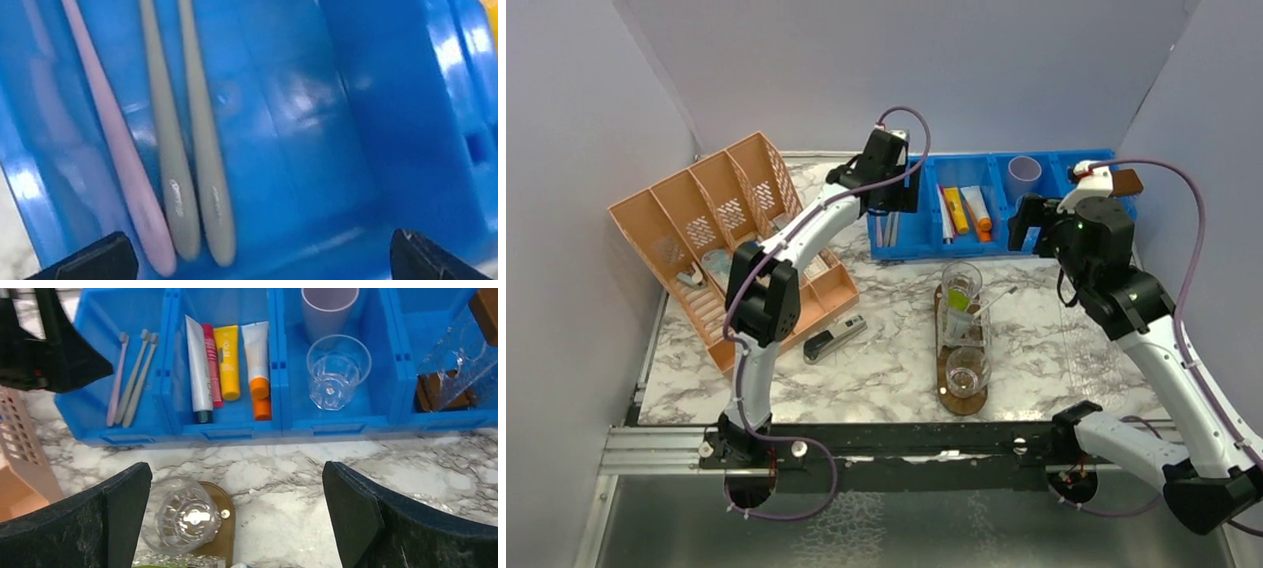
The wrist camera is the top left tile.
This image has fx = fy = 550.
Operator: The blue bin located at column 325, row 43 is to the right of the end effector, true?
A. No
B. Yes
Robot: B
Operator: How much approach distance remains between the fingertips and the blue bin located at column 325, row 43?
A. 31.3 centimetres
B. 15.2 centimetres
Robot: B
